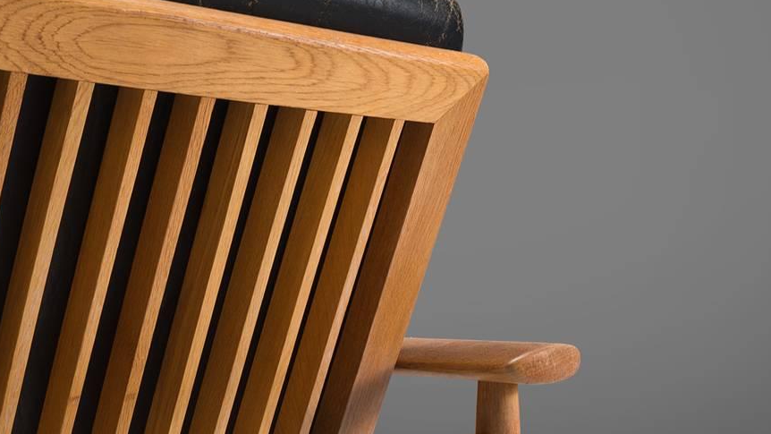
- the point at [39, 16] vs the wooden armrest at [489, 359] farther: wooden armrest at [489, 359]
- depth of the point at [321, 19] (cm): 140.0
